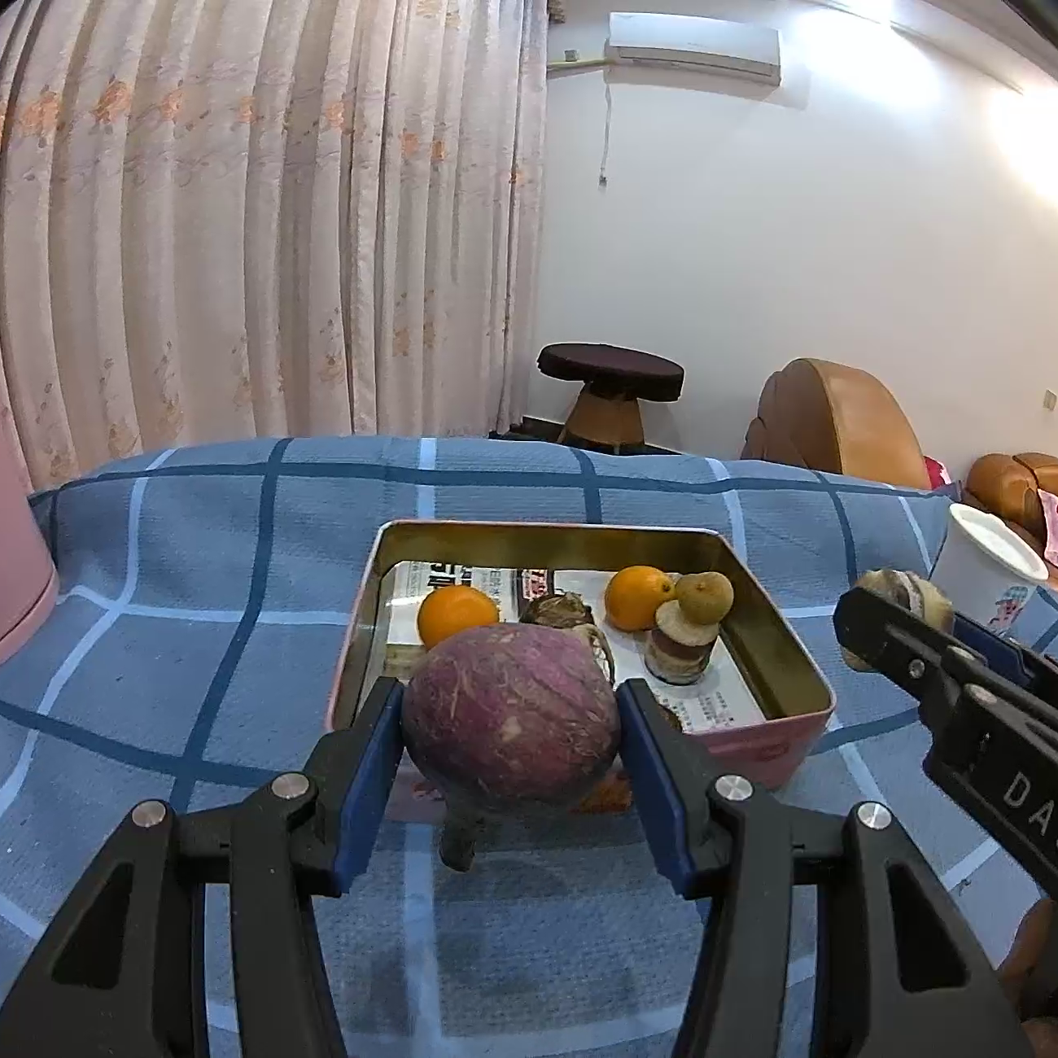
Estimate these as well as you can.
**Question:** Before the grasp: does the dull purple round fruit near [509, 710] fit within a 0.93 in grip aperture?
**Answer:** no

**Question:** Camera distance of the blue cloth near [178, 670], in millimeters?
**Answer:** around 219 mm

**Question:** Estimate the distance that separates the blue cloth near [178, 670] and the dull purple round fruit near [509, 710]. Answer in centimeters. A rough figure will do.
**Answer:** around 22 cm

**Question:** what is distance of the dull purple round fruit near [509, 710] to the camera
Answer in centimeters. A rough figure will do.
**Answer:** around 9 cm

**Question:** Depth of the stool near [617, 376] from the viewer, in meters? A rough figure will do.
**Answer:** around 1.83 m

